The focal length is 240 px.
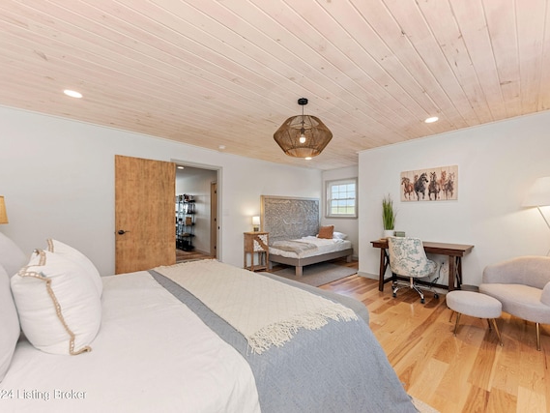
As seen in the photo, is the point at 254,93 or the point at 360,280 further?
the point at 360,280

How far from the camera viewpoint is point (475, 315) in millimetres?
2123

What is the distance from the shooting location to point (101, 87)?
7.69ft

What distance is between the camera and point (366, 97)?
2400mm

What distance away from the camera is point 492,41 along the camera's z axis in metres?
1.58

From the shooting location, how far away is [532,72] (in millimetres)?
1917

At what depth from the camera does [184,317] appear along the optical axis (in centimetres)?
127

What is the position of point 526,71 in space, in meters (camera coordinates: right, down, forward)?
(2.14, -1.15, 1.91)

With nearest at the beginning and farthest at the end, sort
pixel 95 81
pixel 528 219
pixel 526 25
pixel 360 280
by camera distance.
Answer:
pixel 526 25 → pixel 95 81 → pixel 528 219 → pixel 360 280

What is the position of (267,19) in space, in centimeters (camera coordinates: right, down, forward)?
(-4, -115, 148)

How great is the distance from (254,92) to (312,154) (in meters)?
0.83

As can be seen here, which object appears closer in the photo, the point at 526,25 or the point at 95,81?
the point at 526,25

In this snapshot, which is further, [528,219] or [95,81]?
[528,219]

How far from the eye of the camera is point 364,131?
3392 millimetres

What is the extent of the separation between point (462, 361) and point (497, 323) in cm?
108

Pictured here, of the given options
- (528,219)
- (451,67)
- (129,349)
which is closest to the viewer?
(129,349)

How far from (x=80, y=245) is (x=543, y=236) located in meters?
5.79

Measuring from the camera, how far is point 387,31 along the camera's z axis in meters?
1.53

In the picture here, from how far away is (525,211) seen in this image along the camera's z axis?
285 centimetres

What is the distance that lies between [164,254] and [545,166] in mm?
5261

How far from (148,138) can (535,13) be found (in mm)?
4270

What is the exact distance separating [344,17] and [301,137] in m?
0.88

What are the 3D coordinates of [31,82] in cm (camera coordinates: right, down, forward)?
(-220, -112, 231)
